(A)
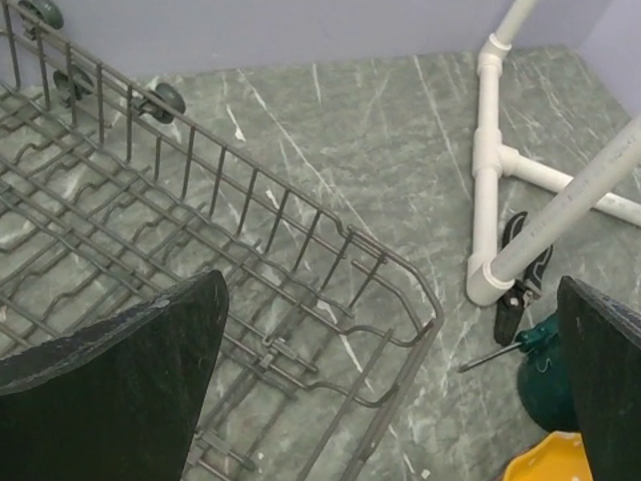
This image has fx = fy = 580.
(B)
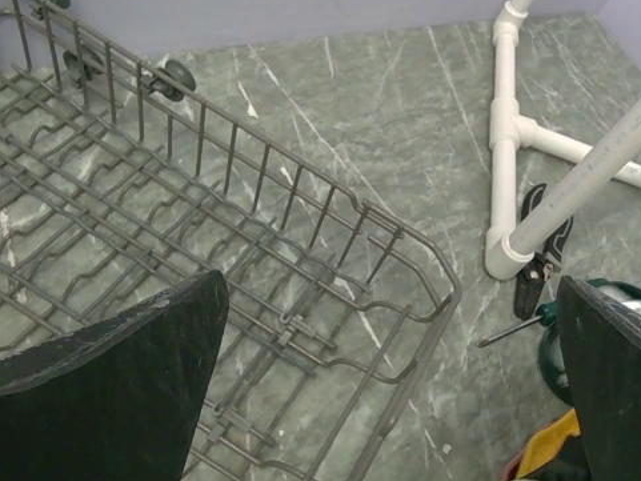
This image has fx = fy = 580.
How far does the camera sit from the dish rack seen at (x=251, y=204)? About 0.520 meters from the camera.
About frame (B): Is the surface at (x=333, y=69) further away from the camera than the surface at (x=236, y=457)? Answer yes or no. Yes
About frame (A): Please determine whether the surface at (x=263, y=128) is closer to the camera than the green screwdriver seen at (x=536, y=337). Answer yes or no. No
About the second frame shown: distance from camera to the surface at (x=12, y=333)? Approximately 0.425 meters.
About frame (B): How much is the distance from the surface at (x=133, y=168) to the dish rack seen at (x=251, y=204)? The distance is about 0.099 meters.
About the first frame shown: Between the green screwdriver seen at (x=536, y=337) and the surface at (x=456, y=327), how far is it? Just about 0.074 meters.
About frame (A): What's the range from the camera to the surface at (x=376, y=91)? It's roughly 0.682 meters from the lens.
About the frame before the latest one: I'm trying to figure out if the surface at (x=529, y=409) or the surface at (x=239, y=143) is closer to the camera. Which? The surface at (x=529, y=409), by the look of it.
